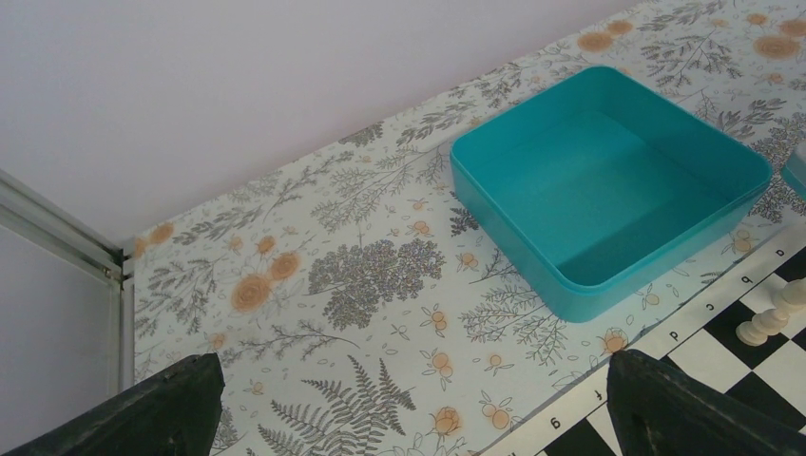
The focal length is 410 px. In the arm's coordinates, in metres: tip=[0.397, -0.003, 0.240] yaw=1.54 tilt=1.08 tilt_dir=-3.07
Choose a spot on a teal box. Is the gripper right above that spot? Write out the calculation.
Teal box: at (605, 184)
Spot straight below the gripper: below the picture
Offset right in the picture: about 0.141 m
Offset up in the picture: about 0.230 m
Picture right, in the arm's axes = (cos(yaw), sin(yaw)) = (cos(1.54), sin(1.54)) = (0.031, 1.000)
Picture up, in the arm's axes = (-sin(yaw), cos(yaw)) = (-1.000, 0.031)
Move = offset right * picture right + offset up * picture up = 0.141 * (0.031, 1.000) + 0.230 * (-1.000, 0.031) = (-0.226, 0.148) m
Target = tip + move = (0.397, -0.003) + (-0.226, 0.148) = (0.171, 0.145) m
Distance to move = sqrt((-0.226)^2 + 0.148^2) = 0.270 m
Lined up (within 0.02 m)? 0.270 >= 0.02, so no
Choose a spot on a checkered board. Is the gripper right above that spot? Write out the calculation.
Checkered board: at (757, 374)
Spot straight below the gripper: below the picture
Offset right in the picture: about 0.191 m
Offset up in the picture: about 0.054 m
Picture right, in the arm's axes = (cos(yaw), sin(yaw)) = (cos(1.54), sin(1.54)) = (0.031, 1.000)
Picture up, in the arm's axes = (-sin(yaw), cos(yaw)) = (-1.000, 0.031)
Move = offset right * picture right + offset up * picture up = 0.191 * (0.031, 1.000) + 0.054 * (-1.000, 0.031) = (-0.048, 0.193) m
Target = tip + move = (0.397, -0.003) + (-0.048, 0.193) = (0.349, 0.190) m
Distance to move = sqrt((-0.048)^2 + 0.193^2) = 0.199 m
Lined up (within 0.02 m)? 0.199 >= 0.02, so no
